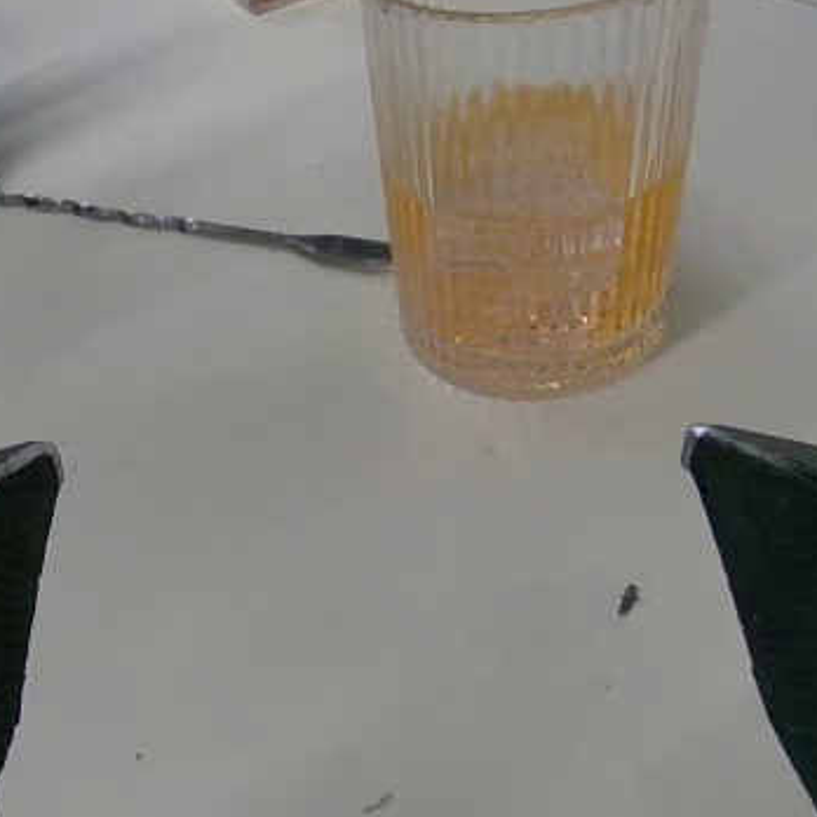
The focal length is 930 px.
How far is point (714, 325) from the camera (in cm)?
22.1
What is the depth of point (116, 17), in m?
0.422
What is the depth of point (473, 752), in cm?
15.6
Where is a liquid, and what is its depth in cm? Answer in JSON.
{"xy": [534, 268], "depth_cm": 19.3}
